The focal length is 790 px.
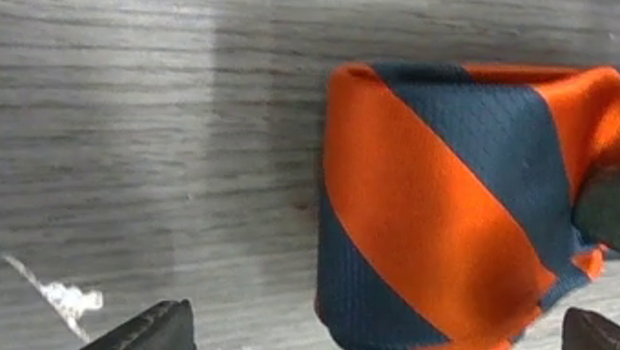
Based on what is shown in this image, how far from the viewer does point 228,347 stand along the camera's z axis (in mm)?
168

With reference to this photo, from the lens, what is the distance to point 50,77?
0.447 ft

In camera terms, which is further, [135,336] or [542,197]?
[542,197]

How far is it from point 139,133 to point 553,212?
0.264ft

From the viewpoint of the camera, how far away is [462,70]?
164 millimetres

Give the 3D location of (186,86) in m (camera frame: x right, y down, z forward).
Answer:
(-0.022, -0.016, 0.146)

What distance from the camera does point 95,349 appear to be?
0.390 ft

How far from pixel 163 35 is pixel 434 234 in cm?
5.9

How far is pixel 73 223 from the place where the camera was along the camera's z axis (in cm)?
14.6

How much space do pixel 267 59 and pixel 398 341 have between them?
0.191ft

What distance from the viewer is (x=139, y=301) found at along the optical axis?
0.156 metres

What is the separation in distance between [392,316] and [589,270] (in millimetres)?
51

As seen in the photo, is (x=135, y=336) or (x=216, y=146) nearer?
(x=135, y=336)

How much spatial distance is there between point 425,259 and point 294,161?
0.035 m

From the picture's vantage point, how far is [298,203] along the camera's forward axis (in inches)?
6.43

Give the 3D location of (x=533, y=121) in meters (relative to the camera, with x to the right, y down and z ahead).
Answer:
(0.041, -0.010, 0.143)

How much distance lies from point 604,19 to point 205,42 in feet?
0.314

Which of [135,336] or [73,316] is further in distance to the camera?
[73,316]

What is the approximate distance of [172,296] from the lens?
15.8 cm

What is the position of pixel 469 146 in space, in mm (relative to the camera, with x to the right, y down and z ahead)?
(28, -5, 137)

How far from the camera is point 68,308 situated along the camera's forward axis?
0.494ft
